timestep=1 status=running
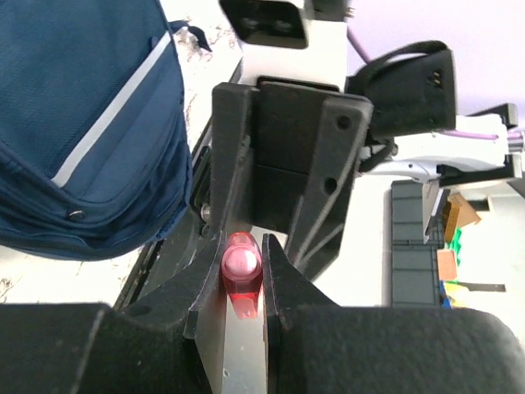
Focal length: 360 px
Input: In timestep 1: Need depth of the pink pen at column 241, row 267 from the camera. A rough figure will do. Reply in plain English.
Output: Along the camera's viewing axis, the pink pen at column 241, row 267 is 0.11 m out.
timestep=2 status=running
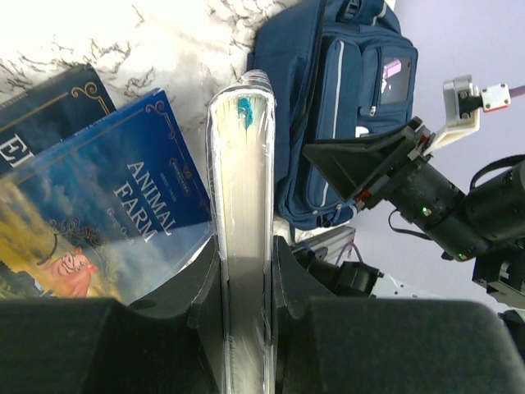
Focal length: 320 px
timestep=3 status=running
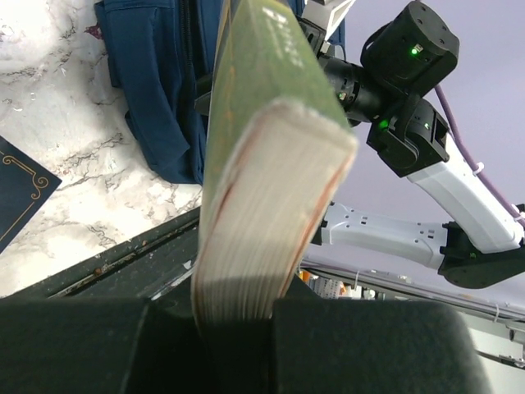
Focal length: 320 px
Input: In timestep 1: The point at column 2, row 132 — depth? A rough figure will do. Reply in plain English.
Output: The estimated depth of the point at column 2, row 132 from the camera is 0.23 m.
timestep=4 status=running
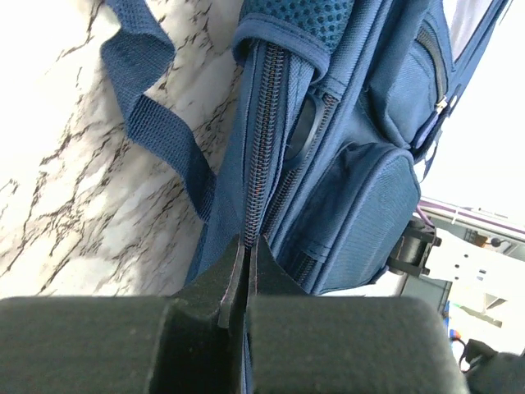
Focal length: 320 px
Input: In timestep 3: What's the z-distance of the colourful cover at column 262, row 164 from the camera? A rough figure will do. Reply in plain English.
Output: The range from the camera to the colourful cover at column 262, row 164 is 0.05 m.
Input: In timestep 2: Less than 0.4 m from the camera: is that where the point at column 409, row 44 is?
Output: no
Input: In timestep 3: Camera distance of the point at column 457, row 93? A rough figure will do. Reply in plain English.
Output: From the look of it, the point at column 457, row 93 is 0.70 m from the camera.
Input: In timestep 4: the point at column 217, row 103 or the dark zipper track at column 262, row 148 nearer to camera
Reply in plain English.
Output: From the camera's viewpoint, the closer of the point at column 217, row 103 and the dark zipper track at column 262, row 148 is the dark zipper track at column 262, row 148.
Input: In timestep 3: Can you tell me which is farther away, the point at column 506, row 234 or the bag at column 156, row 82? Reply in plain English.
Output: Between the point at column 506, row 234 and the bag at column 156, row 82, the more distant from the lens is the point at column 506, row 234.
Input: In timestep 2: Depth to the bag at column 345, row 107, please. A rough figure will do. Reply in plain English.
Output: From the lens, the bag at column 345, row 107 is about 0.47 m away.
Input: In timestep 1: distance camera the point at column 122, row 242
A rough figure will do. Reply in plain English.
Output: The camera sees the point at column 122, row 242 at a depth of 0.32 m.
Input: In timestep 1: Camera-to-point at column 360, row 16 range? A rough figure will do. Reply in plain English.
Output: The depth of the point at column 360, row 16 is 0.65 m.
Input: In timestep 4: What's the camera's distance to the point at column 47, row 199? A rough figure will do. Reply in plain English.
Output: The distance between the lens and the point at column 47, row 199 is 0.13 m.
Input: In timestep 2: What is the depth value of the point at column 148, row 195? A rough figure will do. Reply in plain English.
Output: Measured from the camera, the point at column 148, row 195 is 0.26 m away.
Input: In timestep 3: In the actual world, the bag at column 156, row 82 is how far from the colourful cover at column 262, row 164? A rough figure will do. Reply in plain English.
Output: The bag at column 156, row 82 and the colourful cover at column 262, row 164 are 0.26 m apart.
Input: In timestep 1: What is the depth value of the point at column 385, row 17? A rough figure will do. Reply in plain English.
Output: The depth of the point at column 385, row 17 is 0.64 m.
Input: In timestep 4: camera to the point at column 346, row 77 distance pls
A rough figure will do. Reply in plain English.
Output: The depth of the point at column 346, row 77 is 0.13 m.
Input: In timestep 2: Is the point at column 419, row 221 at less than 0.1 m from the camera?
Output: no
